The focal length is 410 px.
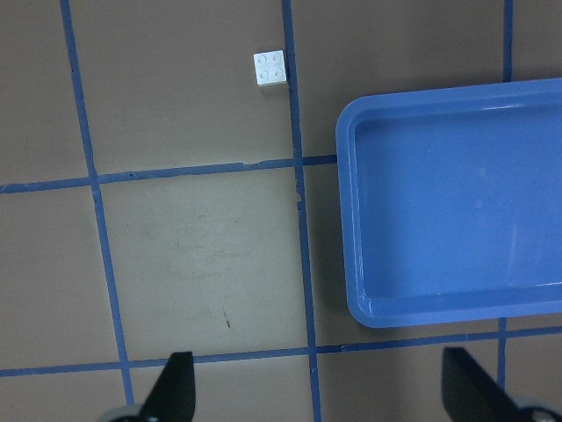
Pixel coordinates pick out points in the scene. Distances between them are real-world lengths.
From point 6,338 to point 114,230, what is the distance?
205 mm

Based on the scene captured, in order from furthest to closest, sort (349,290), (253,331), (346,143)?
(253,331), (349,290), (346,143)

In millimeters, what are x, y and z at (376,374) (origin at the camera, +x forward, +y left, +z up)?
(523, -119, -208)

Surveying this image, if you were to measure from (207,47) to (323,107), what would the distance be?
0.145 metres

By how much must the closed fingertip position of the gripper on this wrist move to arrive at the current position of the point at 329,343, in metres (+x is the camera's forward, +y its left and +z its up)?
(0.354, -0.046, -0.107)

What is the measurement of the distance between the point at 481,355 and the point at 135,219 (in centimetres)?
46.4

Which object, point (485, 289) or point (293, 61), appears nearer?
point (293, 61)

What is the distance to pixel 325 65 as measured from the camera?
45.4 centimetres

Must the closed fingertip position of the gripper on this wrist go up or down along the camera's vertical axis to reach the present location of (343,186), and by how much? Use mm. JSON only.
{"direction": "up", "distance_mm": 86}

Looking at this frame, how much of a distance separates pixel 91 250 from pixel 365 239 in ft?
1.086

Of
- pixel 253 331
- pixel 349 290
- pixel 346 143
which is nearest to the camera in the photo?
pixel 346 143

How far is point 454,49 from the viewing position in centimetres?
45.1

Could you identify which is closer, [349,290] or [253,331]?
[349,290]

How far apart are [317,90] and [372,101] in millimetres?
66

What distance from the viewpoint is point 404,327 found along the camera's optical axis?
1.674ft

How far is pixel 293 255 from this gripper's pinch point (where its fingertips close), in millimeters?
334

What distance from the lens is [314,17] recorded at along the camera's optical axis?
1.458ft

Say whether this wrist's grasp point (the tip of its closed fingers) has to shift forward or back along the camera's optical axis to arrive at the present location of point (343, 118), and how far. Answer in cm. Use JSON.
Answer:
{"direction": "forward", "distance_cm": 27.2}

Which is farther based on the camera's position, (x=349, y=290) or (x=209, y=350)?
(x=209, y=350)

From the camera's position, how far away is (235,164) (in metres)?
0.474

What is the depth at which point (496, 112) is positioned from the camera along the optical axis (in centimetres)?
46.1

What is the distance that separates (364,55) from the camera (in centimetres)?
45.2

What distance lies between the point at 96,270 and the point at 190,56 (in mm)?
278

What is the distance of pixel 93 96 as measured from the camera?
0.460 meters

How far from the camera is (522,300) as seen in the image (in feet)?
1.584

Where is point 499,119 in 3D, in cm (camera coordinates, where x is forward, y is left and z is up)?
(46.3, -24.6, 10.6)

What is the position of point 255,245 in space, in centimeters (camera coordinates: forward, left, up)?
(49.2, 3.4, -4.0)
